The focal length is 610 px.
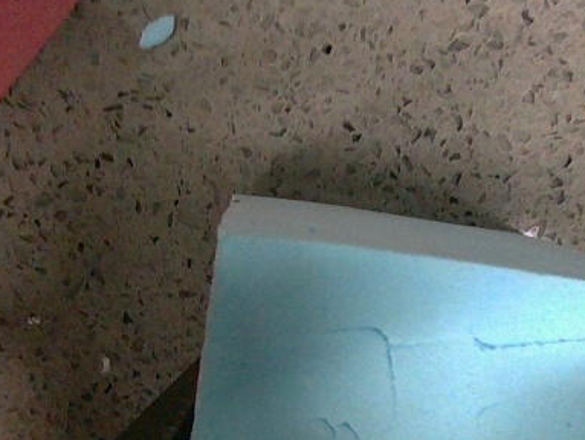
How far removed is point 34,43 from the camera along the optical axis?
0.384 feet

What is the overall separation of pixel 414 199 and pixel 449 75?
25 millimetres

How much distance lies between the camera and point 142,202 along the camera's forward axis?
0.12 meters

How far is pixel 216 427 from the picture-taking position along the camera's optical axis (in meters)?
0.07

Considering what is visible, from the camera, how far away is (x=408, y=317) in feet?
0.21

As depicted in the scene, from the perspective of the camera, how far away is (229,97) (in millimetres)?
121

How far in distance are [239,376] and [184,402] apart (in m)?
0.02

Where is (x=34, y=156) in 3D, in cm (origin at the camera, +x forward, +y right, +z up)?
(12.2, -4.9, 1.2)

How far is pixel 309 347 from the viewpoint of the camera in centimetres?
6.5

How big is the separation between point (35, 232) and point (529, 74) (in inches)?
4.05

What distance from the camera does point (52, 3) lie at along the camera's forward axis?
11.2cm

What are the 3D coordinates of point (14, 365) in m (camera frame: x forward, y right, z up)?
(0.125, -0.056, -0.030)

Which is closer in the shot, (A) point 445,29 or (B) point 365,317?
(B) point 365,317

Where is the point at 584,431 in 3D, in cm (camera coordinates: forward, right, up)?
(6.7, 3.4, -2.5)

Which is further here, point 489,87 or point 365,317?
point 489,87

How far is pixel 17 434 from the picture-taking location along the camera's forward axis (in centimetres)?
12.6

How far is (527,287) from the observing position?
0.07 meters

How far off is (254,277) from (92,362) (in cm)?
7.4

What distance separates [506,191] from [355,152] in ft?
0.11
